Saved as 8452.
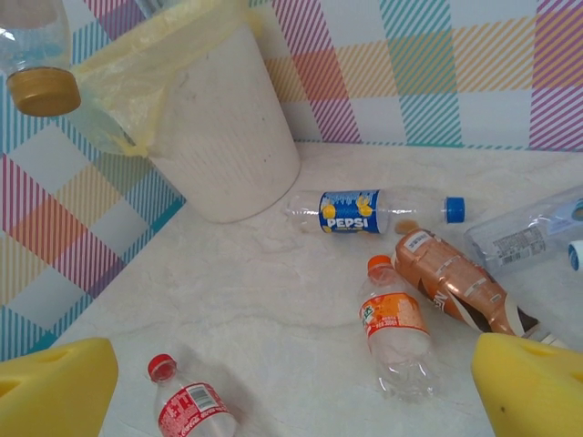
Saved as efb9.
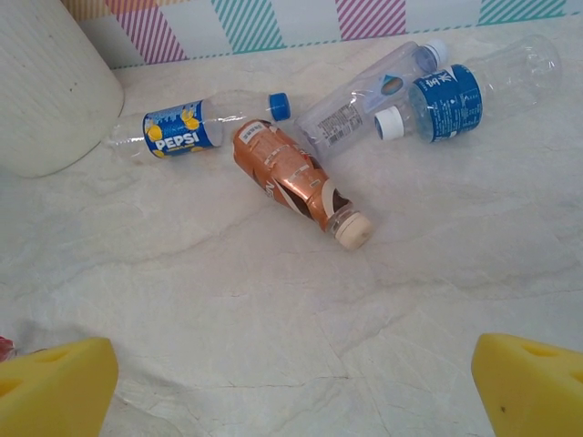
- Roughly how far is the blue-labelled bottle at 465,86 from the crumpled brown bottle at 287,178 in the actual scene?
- approximately 7.0 in
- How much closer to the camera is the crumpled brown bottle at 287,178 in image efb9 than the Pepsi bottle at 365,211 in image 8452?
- 4.3 in
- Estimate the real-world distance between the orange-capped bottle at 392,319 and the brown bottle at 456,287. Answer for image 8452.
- approximately 2.6 in
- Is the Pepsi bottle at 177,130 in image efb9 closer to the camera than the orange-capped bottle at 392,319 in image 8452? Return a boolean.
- false
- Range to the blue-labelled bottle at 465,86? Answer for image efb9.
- approximately 12.4 in
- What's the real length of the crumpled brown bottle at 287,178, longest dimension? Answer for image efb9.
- approximately 6.6 in
